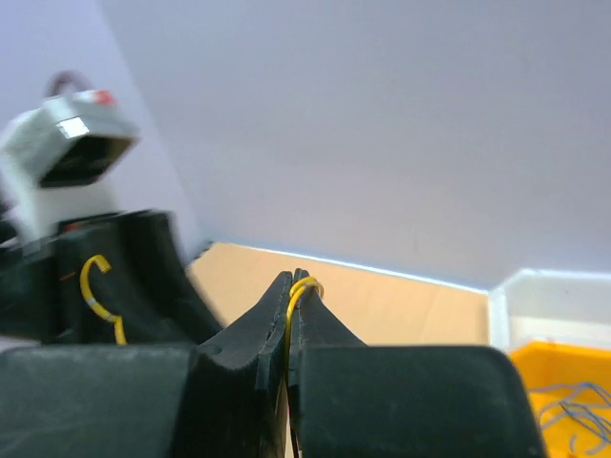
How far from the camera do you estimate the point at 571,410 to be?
39.3 cm

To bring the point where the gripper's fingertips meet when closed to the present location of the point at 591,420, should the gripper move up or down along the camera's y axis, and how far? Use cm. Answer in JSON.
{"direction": "down", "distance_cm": 17.4}

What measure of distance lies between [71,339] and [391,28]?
433 mm

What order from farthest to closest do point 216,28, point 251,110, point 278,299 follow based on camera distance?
point 251,110
point 216,28
point 278,299

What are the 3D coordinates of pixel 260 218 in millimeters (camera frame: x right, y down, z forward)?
(-94, -25, 754)

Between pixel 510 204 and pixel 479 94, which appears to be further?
pixel 510 204

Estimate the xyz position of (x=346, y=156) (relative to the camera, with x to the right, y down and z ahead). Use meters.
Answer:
(0.058, -0.112, 0.564)

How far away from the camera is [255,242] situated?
0.81 m

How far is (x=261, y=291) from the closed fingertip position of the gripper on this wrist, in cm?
56.1

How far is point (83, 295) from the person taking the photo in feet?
0.58

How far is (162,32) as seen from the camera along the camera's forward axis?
598 millimetres

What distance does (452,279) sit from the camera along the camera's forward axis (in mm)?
599

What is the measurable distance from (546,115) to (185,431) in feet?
1.57

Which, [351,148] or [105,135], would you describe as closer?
[105,135]

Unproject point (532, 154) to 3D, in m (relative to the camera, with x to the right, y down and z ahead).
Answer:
(0.260, -0.090, 0.432)

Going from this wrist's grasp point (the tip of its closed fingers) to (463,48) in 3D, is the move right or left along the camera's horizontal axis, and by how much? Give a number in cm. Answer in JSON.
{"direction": "right", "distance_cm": 17.4}

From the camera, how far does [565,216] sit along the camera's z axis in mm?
453

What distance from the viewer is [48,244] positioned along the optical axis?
6.97 inches

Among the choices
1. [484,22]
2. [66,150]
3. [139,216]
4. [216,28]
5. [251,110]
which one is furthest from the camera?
[251,110]

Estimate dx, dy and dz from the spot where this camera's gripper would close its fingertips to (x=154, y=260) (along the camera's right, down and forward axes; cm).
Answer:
(-8.5, -0.3, 7.2)

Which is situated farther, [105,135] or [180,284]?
[180,284]

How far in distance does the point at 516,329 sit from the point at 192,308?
45.4cm

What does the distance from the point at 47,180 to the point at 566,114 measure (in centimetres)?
46.2

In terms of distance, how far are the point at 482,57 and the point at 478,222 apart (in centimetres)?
21.5

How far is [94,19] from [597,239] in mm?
823

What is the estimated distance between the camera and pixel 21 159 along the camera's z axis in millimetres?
177

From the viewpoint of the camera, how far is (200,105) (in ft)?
2.14
